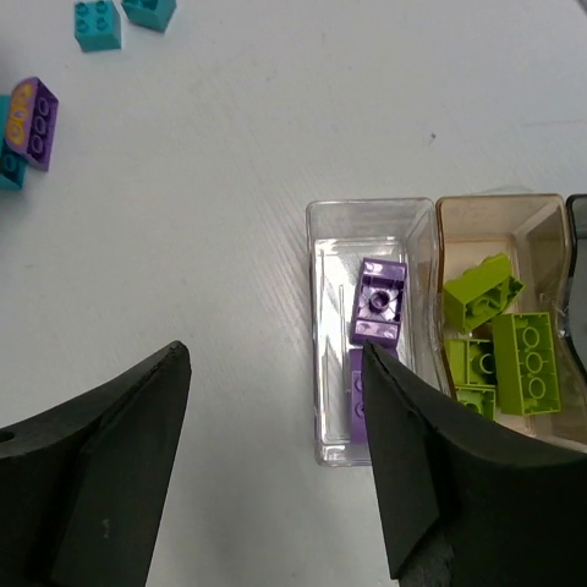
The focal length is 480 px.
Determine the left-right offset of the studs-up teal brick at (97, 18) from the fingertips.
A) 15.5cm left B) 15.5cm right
A
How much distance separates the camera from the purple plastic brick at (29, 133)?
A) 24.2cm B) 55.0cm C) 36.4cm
C
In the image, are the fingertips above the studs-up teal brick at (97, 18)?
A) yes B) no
B
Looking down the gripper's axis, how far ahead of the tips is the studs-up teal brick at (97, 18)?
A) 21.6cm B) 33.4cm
B
